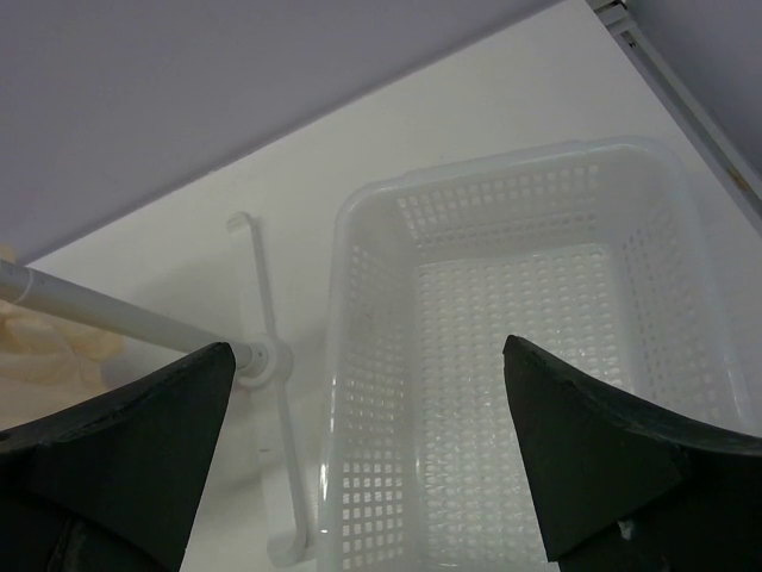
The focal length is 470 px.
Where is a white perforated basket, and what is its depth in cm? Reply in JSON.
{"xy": [567, 247], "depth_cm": 43.0}
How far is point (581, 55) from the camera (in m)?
0.50
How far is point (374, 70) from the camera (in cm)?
56.3
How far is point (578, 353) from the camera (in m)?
0.40
